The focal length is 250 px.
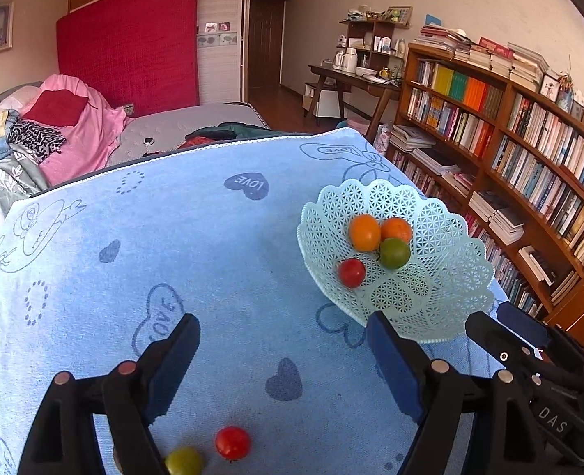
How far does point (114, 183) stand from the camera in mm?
357

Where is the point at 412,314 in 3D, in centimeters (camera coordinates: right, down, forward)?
(12.4, 7.7, 22.9)

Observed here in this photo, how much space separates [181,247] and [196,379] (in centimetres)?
15.2

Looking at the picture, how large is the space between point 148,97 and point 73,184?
2.66 m

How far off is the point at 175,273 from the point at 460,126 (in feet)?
5.37

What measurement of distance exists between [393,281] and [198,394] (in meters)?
0.22

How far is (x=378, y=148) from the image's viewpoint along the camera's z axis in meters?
1.85

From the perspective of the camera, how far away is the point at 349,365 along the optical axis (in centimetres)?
19.6

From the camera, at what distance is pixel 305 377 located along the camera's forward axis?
18.8cm

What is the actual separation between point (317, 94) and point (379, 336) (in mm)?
2894

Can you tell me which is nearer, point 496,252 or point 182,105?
point 496,252

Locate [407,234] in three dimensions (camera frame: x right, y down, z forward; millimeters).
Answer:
(135, -5, 274)

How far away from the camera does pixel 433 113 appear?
1334 millimetres

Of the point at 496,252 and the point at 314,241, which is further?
the point at 496,252

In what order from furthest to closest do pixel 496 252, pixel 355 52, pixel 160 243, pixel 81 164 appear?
pixel 355 52 → pixel 496 252 → pixel 81 164 → pixel 160 243

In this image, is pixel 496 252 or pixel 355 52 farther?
pixel 355 52

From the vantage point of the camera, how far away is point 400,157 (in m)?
1.73

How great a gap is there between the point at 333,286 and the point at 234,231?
0.14 meters

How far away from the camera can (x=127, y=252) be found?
0.26 metres

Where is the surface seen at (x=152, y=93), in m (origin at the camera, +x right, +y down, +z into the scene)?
(-1.547, -1.644, 2.194)

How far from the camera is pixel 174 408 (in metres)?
0.15

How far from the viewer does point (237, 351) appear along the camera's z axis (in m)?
0.20

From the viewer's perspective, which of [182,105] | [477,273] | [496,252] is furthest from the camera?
[182,105]
